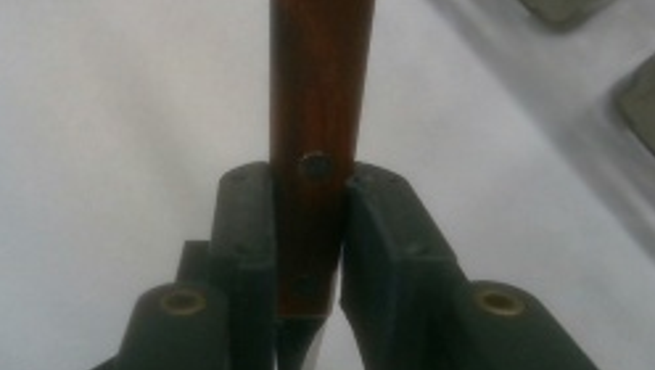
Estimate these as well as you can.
**From this vantage point, how far off is the reddish wooden handle near x=328, y=22?
(A) 71 millimetres
(B) 115 millimetres
(C) 186 millimetres**
A

**What's the straight distance from the reddish wooden handle near x=328, y=22 over to pixel x=643, y=268?
(A) 83 millimetres
(B) 167 millimetres**
B

**dist pixel x=352, y=294 to pixel x=199, y=167?
(A) 12 millimetres
(B) 122 millimetres
(C) 56 millimetres
(D) 26 millimetres**
B

**Camera-wise, pixel x=199, y=167 or pixel x=352, y=294, which is closer?
(A) pixel x=352, y=294
(B) pixel x=199, y=167**
A

**Need depth of pixel x=410, y=33 from the camera.
(A) 212 millimetres
(B) 439 millimetres**
A

**distance from camera to pixel x=180, y=223?
(A) 195 millimetres
(B) 798 millimetres
(C) 312 millimetres
(D) 499 millimetres**
A

